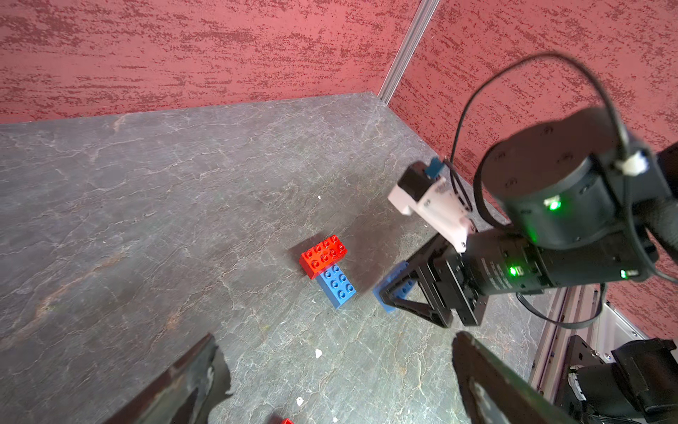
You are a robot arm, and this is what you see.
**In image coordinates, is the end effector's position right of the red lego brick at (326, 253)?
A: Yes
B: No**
A

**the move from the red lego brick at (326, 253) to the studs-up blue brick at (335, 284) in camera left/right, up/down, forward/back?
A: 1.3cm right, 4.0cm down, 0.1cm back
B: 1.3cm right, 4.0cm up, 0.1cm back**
A

